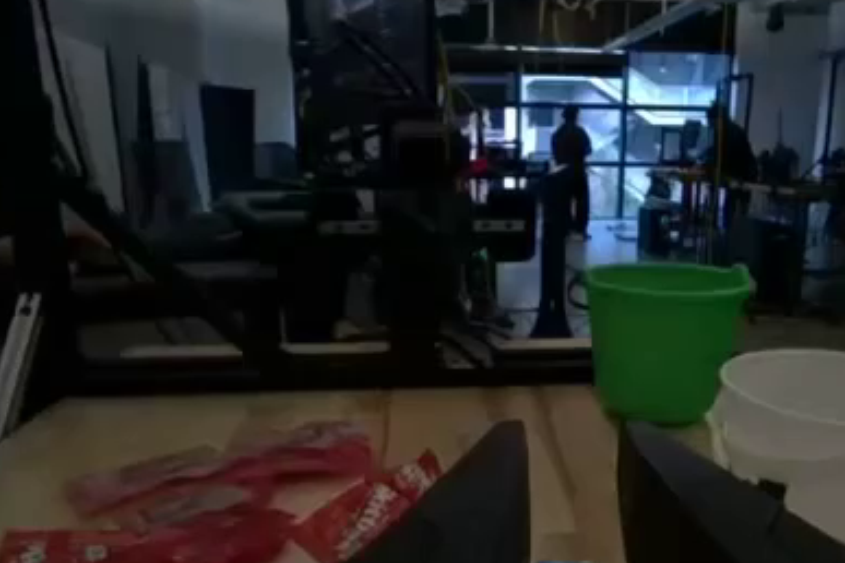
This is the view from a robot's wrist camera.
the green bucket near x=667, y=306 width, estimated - 13 cm.
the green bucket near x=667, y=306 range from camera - 60 cm.
